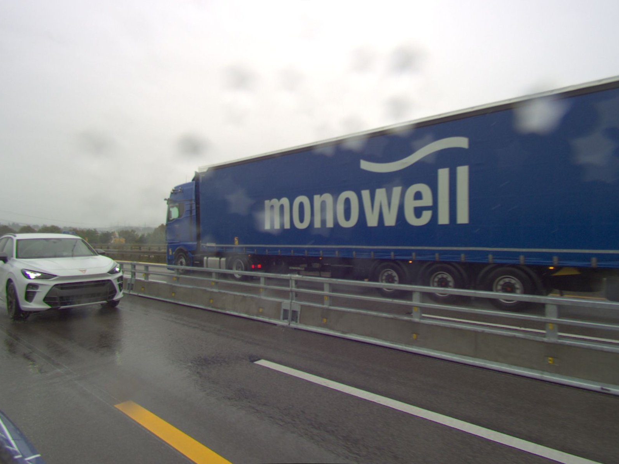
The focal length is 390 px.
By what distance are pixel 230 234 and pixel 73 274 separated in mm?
5573

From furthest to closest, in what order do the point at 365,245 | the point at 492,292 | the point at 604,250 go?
1. the point at 365,245
2. the point at 604,250
3. the point at 492,292

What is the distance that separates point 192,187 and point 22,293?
774cm

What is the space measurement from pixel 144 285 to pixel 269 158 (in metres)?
5.02

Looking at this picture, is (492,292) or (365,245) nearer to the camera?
(492,292)

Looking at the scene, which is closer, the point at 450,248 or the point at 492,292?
the point at 492,292

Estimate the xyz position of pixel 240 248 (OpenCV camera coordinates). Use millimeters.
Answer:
(-2280, 538, 12684)

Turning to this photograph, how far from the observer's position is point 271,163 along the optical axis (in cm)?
1171

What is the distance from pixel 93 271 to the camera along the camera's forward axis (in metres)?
8.52

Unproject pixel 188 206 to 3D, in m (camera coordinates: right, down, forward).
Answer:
(-4.75, -0.98, 15.10)

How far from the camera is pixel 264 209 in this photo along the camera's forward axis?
11660 millimetres

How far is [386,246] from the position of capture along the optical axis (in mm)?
9098

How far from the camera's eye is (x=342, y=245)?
9.96 m

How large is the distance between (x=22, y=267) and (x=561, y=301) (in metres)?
9.03

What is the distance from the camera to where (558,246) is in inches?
269

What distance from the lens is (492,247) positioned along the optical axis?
7.56 m

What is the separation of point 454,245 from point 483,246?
22.9 inches

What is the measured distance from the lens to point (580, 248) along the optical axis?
6.64 m

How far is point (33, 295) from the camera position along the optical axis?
7631 millimetres

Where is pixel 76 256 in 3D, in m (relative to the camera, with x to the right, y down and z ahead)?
(-5.27, 0.54, 8.71)

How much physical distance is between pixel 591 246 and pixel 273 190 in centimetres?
789

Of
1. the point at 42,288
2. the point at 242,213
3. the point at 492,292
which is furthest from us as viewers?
the point at 242,213

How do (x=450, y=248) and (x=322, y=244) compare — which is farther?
(x=322, y=244)
